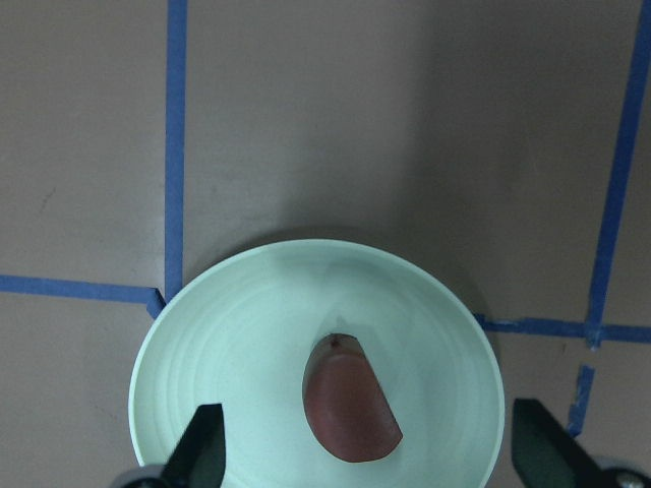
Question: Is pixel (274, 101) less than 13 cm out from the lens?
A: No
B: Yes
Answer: A

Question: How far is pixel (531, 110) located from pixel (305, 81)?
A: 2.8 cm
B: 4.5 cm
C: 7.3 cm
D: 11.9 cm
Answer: D

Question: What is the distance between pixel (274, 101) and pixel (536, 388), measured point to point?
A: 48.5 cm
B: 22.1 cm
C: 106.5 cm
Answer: B

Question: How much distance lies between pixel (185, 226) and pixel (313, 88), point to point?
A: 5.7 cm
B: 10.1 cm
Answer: B

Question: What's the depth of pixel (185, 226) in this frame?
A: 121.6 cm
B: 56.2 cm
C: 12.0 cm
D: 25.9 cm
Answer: D

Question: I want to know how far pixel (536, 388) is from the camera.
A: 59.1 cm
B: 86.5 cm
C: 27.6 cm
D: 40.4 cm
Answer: C

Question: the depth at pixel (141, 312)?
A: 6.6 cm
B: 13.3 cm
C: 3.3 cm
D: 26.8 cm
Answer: D

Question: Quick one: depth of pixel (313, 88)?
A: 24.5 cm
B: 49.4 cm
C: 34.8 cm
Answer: A

